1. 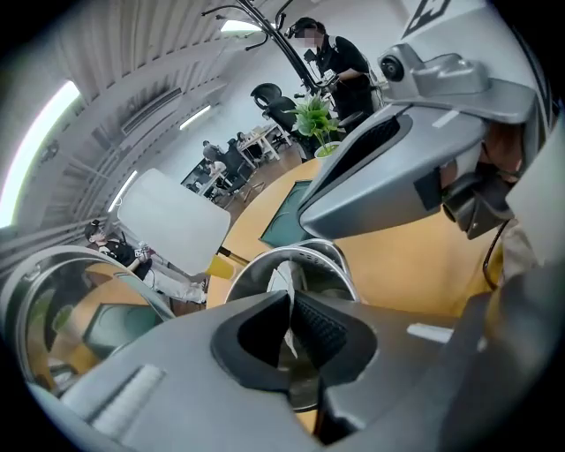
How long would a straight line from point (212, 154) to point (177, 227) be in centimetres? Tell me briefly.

Straight-line distance, point (212, 154) to point (177, 227): 385 centimetres.

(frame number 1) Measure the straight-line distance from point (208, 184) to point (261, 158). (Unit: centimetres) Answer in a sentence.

Measured point to point, point (208, 184) and point (261, 158) are 194 centimetres apart.

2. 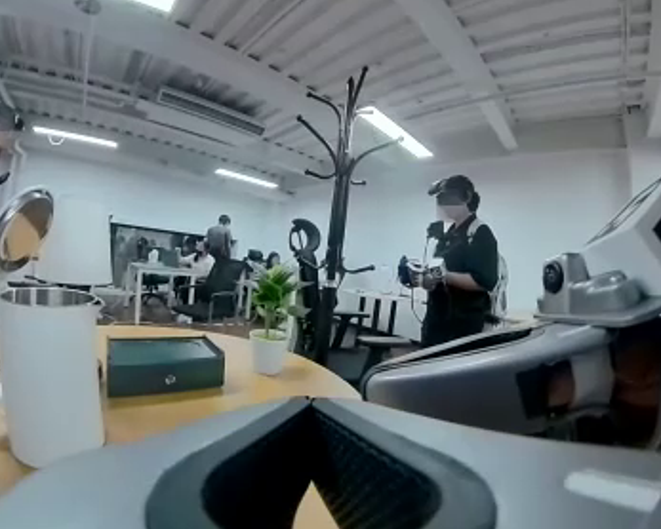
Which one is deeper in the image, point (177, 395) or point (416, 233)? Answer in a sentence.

In this photo, of point (416, 233) and point (177, 395), the more distant one is point (416, 233).

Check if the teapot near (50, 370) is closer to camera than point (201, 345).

yes

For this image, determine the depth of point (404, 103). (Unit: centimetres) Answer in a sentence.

From the viewpoint of this photo, point (404, 103) is 303 centimetres away.

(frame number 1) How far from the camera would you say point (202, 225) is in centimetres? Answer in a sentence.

The z-distance from the camera to point (202, 225) is 20 centimetres.

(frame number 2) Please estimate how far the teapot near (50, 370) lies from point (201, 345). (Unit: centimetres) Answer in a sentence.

The teapot near (50, 370) and point (201, 345) are 42 centimetres apart.

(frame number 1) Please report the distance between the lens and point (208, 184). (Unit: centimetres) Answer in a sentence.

The camera sees point (208, 184) at a depth of 292 centimetres.

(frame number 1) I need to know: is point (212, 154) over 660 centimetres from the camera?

no

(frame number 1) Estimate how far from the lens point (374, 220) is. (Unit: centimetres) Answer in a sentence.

Point (374, 220) appears at a camera distance of 6 centimetres.

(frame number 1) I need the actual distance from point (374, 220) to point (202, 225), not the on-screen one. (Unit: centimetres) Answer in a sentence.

Measured point to point, point (374, 220) and point (202, 225) are 23 centimetres apart.

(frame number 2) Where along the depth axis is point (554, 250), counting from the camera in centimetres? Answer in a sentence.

The camera sees point (554, 250) at a depth of 284 centimetres.

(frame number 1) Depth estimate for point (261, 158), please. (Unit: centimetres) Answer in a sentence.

In camera coordinates, point (261, 158) has a depth of 401 centimetres.

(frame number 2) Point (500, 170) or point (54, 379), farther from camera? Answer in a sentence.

Of the two, point (500, 170) and point (54, 379), the farther is point (500, 170).

